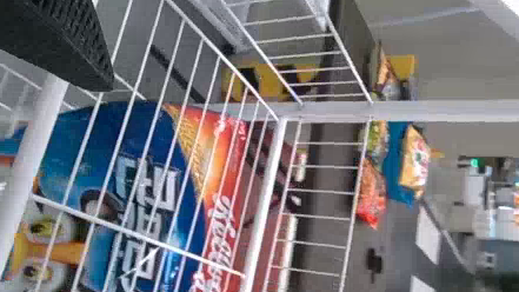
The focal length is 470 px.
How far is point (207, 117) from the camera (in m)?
0.420
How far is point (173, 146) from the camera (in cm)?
39.5
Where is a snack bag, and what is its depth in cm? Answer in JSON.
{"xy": [371, 207], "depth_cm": 129.2}
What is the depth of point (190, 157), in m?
0.404
